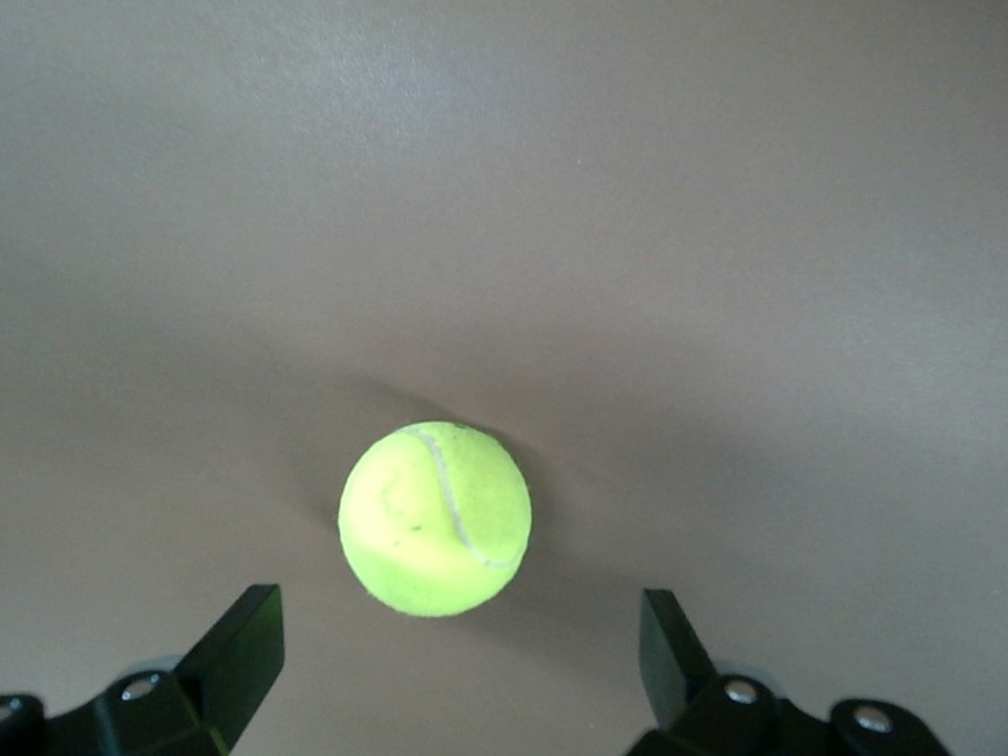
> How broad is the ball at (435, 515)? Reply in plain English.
To grasp the ball at (435, 515), the gripper must open about 0.063 meters.
